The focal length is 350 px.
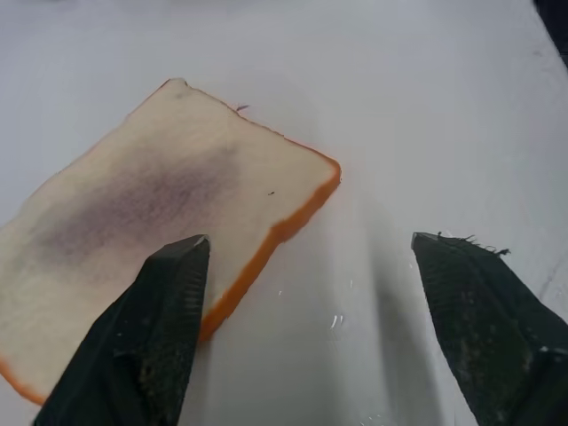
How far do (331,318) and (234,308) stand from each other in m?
0.033

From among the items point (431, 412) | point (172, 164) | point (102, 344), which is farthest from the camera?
point (172, 164)

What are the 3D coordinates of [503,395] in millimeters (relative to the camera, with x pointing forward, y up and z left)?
(64, -33, -40)

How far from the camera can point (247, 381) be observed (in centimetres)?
11.0

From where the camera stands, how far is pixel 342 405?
4.13 inches

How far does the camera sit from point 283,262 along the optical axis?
0.422 ft

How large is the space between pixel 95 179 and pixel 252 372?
100 mm

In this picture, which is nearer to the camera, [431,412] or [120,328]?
[120,328]

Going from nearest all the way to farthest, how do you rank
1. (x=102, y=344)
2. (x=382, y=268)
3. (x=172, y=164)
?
(x=102, y=344), (x=382, y=268), (x=172, y=164)

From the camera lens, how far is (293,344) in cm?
11.4

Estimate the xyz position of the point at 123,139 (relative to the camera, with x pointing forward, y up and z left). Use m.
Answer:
(0.156, 0.034, 0.071)

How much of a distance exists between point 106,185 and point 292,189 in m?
0.076

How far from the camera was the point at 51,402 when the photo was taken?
0.054m

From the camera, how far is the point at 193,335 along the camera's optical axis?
85 millimetres

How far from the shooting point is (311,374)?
0.360 feet

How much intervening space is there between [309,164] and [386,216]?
0.117 feet

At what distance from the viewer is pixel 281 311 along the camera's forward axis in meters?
0.120

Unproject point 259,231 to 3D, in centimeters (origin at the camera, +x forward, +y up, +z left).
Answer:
(12.5, -0.6, 0.9)

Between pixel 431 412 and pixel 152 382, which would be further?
pixel 431 412

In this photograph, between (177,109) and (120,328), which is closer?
(120,328)

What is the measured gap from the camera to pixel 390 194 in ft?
0.454

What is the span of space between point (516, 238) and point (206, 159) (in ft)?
0.397

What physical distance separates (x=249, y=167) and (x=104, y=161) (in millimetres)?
64
